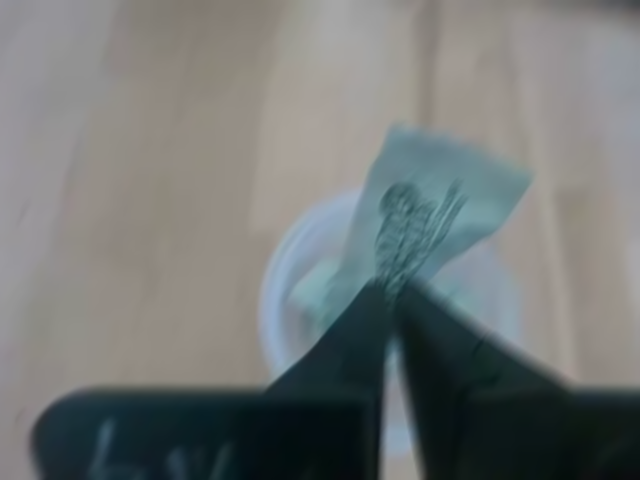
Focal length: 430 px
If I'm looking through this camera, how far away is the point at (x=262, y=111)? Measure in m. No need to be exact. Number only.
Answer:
0.26
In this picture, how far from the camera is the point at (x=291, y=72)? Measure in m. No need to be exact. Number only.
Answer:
0.28
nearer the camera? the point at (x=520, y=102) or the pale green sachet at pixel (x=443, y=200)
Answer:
pale green sachet at pixel (x=443, y=200)
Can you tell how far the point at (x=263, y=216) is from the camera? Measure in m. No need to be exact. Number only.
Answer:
0.24
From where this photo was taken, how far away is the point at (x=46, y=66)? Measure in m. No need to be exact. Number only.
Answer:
0.25
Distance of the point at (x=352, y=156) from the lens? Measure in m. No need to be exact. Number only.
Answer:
0.27
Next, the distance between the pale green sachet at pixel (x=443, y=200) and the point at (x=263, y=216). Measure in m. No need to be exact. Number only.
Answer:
0.15
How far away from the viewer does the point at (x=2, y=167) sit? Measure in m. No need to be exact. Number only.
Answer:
0.22
